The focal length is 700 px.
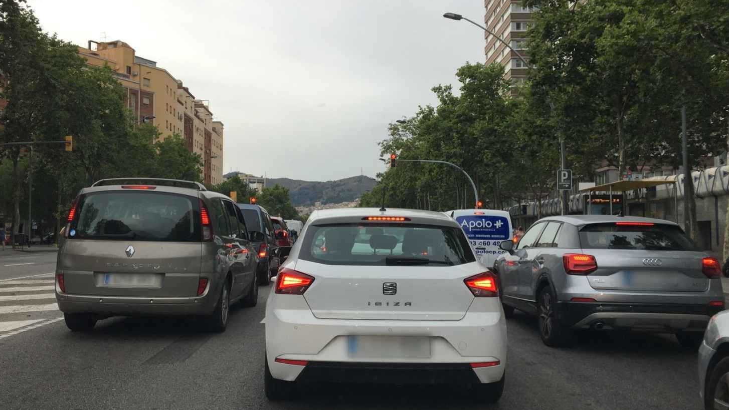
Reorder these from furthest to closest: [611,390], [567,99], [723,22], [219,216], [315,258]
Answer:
[567,99] > [723,22] > [219,216] > [611,390] > [315,258]

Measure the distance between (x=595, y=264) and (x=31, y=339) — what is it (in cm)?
617

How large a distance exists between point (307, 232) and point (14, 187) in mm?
47821

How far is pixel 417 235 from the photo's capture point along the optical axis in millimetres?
5027

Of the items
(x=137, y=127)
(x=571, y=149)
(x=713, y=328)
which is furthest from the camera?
(x=137, y=127)

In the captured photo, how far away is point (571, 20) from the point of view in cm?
2183

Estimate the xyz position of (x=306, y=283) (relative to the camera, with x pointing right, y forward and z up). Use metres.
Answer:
(-0.39, 4.70, -0.53)

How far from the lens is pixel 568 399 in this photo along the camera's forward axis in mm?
5425

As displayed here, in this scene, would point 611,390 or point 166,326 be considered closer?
point 611,390

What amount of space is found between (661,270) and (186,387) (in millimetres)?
4737

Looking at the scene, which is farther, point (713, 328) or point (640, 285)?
point (640, 285)

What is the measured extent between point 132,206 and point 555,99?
17896 mm

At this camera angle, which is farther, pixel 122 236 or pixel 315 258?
pixel 122 236

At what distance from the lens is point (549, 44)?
2216cm

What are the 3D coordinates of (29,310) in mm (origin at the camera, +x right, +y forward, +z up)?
(-5010, 10349, -1573)

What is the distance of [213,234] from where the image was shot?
26.4ft

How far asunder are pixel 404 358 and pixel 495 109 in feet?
138

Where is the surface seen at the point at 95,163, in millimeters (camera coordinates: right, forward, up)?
(-18661, 47980, 2899)

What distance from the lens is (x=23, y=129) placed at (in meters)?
41.5

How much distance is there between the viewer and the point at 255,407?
497 centimetres

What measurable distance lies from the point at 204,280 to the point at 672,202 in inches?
1559

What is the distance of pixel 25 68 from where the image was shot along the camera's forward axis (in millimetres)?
26930

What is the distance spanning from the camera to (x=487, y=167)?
45.2m
